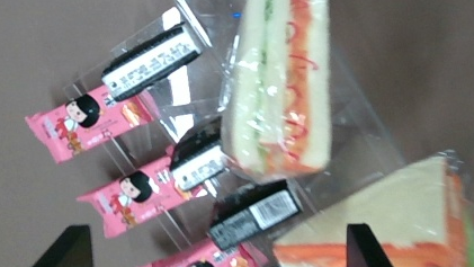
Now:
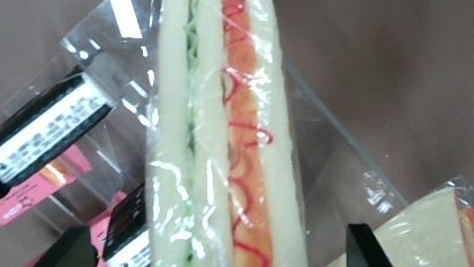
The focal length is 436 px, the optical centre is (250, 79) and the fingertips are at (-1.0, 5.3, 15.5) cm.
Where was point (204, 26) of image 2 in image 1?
out of view
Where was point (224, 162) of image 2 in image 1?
[286, 71]
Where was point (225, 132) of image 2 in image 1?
[286, 59]
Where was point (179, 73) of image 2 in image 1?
[262, 19]
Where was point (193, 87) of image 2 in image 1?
[267, 30]
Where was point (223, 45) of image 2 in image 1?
[290, 9]
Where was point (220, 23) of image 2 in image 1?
out of view
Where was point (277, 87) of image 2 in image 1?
[324, 39]
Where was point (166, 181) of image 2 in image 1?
[249, 77]
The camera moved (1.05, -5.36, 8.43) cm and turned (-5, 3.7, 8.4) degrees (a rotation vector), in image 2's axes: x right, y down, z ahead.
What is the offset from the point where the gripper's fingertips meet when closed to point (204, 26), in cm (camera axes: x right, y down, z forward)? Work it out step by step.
Same point in image 1: out of view, so can't triangulate
Depth ~ 17.7 cm
Right of the camera = (x - centre x) * depth / focal length = (204 - 250) * 17.7 / 436 = -1.9 cm
Down from the camera = (y - centre y) * depth / focal length = (26 - 79) * 17.7 / 436 = -2.2 cm
From the fingertips = (right, down, depth) - fingertips = (-1.9, -2.2, 17.7) - (-1.0, 5.3, 15.5) = (-0.9, -7.5, 2.2) cm
Between the fingers? no
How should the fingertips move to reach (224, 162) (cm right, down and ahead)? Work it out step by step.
Same point in image 1: (286, 71)
Lens distortion: small
With the camera's turn undone = (286, 71) rotated by (5, -3.7, -8.4) degrees = (254, 30)
Parallax in y = 30 - 162 = -132 px
Pixels from centre = 30 - 79 = -49 px
Depth = (focal length * move down - pixels from centre * move ahead) / parallax = (436 * (-5.36) - (-49) * 8.43) / (-132) = (-2336.96 - (-413.07)) / (-132) = -1923.89 / (-132) = 14.6 cm
Right of the camera = (x - centre x) * depth / focal length = (224 - 250) * 14.6 / 436 = -0.9 cm
Down from the camera = (y - centre y) * depth / focal length = (162 - 79) * 14.6 / 436 = 2.8 cm
From the fingertips = (right, down, depth) - fingertips = (-0.9, 2.8, 14.6) - (-1.0, 5.3, 15.5) = (0.1, -2.5, -0.9) cm
Between the fingers? no
